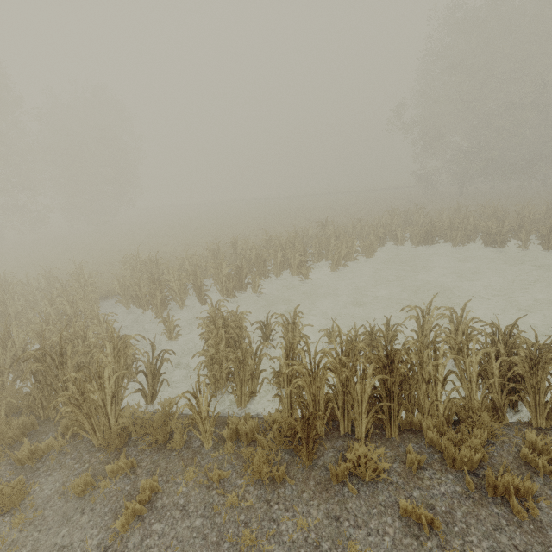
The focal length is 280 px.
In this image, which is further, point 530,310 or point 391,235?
point 391,235

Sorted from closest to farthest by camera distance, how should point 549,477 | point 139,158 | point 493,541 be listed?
point 493,541
point 549,477
point 139,158

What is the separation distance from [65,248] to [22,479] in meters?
25.0

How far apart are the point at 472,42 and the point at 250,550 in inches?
1296

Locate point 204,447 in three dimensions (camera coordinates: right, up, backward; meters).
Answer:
(-1.30, -3.13, -5.05)

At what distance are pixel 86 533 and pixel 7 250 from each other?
3139 centimetres

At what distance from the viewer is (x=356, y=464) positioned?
13.7 ft

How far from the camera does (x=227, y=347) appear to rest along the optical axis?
7840 mm

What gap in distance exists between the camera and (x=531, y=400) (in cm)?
492

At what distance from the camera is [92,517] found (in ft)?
13.5

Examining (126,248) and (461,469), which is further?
(126,248)

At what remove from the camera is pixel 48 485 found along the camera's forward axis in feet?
15.3

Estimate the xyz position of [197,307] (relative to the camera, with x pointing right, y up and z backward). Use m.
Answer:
(-3.35, -1.33, -11.70)

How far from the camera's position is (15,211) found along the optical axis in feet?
86.3

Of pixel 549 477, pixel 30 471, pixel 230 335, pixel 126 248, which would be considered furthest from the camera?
pixel 126 248

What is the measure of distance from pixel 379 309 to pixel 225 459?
8063 millimetres

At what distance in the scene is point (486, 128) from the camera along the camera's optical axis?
24578 millimetres

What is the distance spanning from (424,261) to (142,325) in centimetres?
1448

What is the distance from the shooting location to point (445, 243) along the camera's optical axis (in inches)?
687

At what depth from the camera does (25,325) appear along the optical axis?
30.6ft

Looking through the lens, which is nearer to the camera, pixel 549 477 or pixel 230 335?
pixel 549 477
